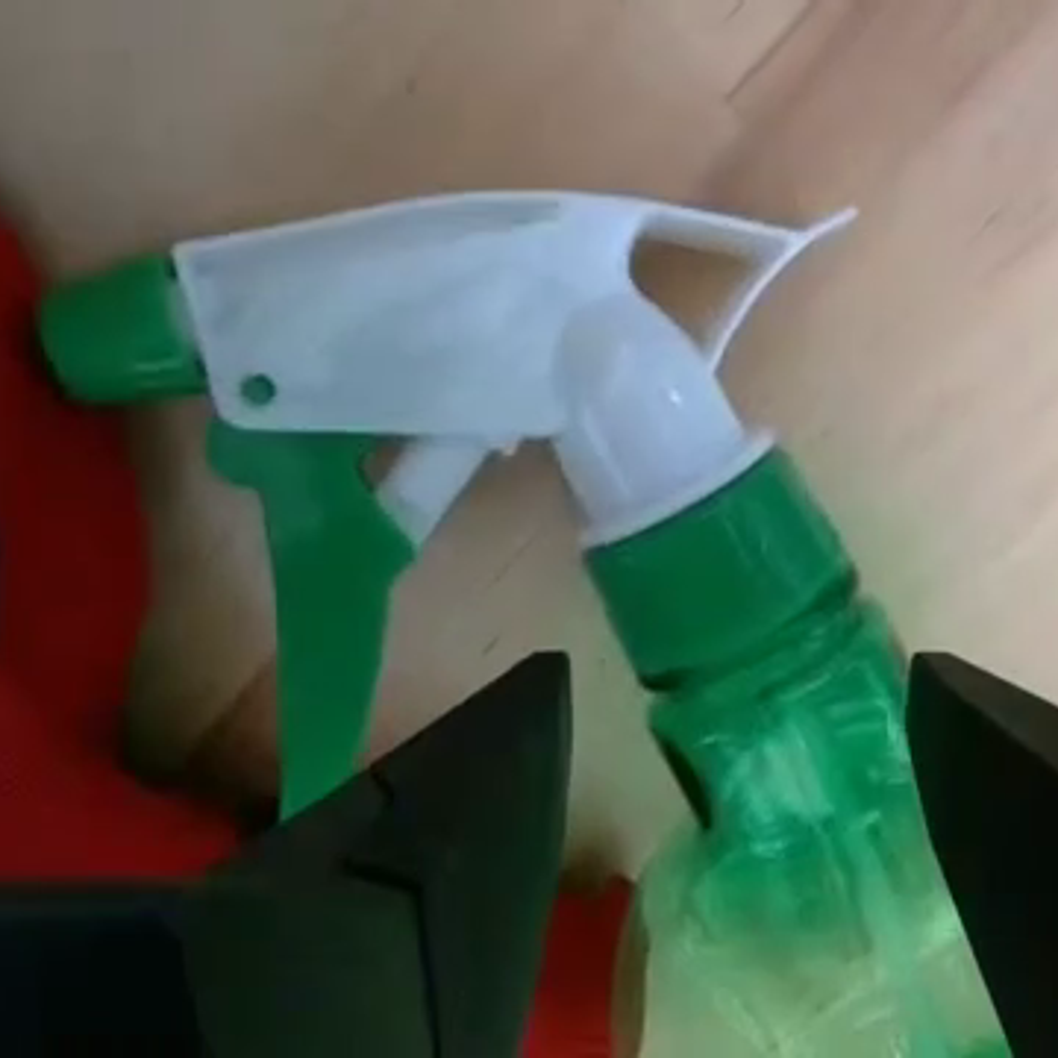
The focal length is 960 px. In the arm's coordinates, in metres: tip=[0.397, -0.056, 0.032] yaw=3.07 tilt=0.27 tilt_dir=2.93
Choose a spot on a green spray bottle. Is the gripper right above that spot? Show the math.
Green spray bottle: at (786, 780)
Going straight down, the gripper lands at: (748, 704)
Offset right in the image ≈ 0.003 m
Offset up in the image ≈ -0.008 m
Image right, in the arm's axes = (cos(yaw), sin(yaw)) = (cos(3.07), sin(3.07)) = (-0.997, 0.072)
Image up, in the arm's axes = (-sin(yaw), cos(yaw)) = (-0.072, -0.997)
Move = offset right · image right + offset up · image up = 0.003 · (-0.997, 0.072) + (-0.008) · (-0.072, -0.997) = (-0.002, 0.008) m
Target = tip + move = (0.397, -0.056) + (-0.002, 0.008) = (0.395, -0.048) m
Distance to move = √((-0.002)² + 0.008²) = 0.008 m
Lined up (within 0.02 m)? 0.008 < 0.02, so yes
